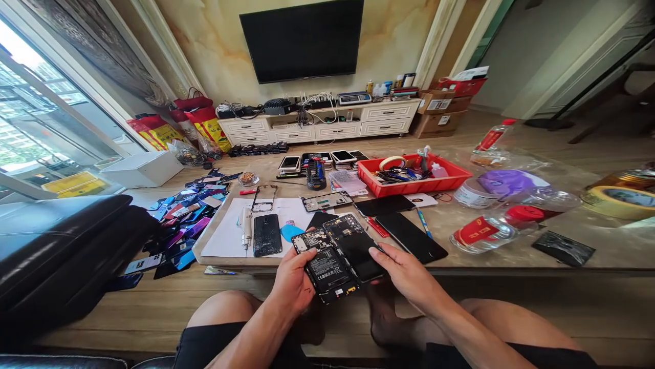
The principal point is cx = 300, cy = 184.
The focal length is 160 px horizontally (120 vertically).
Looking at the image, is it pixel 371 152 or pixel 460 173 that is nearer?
pixel 460 173

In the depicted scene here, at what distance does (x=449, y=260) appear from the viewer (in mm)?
364

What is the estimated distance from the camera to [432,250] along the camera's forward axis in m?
0.489

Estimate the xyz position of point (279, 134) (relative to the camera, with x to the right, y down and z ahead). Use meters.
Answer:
(-0.232, -0.729, 1.762)

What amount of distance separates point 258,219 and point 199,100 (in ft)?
6.207

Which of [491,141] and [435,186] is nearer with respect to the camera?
[435,186]

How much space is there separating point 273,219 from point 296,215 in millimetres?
76

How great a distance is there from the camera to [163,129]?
1648mm

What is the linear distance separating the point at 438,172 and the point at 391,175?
0.149m

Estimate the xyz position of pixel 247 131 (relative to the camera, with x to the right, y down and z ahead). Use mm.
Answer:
(-593, -777, 1765)

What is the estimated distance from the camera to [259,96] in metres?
1.712

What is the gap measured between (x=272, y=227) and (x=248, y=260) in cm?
12.2

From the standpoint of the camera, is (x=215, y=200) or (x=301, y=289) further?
(x=215, y=200)

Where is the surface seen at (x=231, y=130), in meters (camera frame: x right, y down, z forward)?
(-0.778, -0.802, 1.789)

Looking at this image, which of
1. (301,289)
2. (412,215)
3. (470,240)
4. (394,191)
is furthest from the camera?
(394,191)

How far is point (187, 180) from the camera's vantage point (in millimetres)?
1674

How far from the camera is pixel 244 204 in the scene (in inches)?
23.02

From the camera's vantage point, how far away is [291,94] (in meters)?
1.755

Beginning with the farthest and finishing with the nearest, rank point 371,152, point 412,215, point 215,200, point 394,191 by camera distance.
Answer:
point 215,200
point 371,152
point 394,191
point 412,215

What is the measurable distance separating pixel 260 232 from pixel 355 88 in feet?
6.581

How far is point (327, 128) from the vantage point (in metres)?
1.769

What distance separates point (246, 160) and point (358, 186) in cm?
157.1

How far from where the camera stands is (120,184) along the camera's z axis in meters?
1.585
